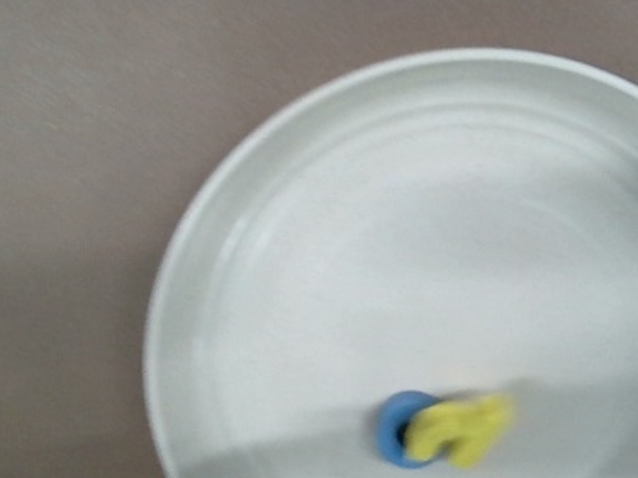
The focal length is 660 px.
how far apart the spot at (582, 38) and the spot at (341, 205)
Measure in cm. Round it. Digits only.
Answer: 9
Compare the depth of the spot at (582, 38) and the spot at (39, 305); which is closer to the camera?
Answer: spot at (582, 38)
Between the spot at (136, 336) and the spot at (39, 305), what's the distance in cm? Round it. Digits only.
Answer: 3
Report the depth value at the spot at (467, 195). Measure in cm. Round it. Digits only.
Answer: 21
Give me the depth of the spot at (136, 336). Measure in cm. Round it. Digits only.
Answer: 23
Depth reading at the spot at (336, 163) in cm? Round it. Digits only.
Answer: 20
